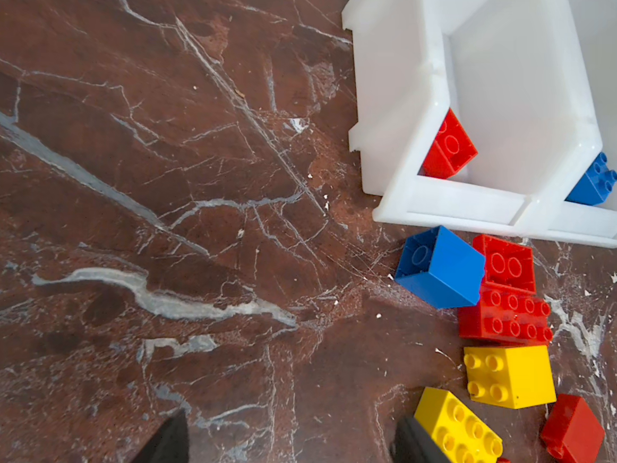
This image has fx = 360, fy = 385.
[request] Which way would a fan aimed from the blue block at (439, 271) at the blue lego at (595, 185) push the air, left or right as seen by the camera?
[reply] right
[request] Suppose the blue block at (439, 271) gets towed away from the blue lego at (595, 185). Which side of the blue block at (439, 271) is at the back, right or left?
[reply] right
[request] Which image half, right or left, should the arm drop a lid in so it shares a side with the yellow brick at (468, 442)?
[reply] right
